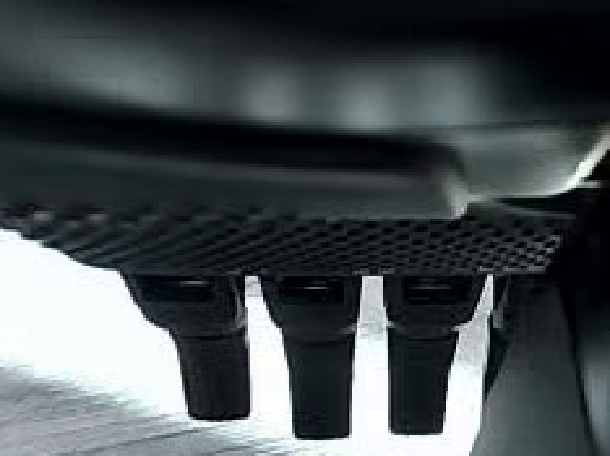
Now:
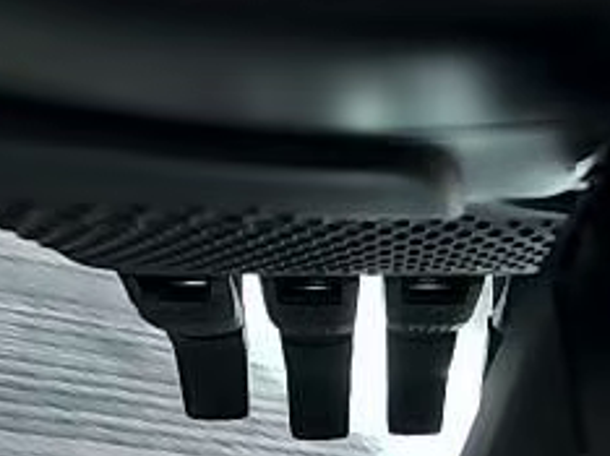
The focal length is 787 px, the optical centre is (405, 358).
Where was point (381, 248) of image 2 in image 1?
on the gripper
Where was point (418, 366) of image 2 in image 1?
on the gripper
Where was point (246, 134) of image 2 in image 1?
on the gripper
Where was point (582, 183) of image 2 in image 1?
on the gripper
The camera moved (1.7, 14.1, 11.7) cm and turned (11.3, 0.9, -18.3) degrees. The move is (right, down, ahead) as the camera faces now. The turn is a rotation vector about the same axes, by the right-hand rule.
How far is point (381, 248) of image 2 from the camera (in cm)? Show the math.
In image 1: it moves with the camera, so can't triangulate
Depth by eye ~ 9.6 cm
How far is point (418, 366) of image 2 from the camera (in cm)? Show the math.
In image 1: it moves with the camera, so can't triangulate
Depth by eye ~ 14.9 cm
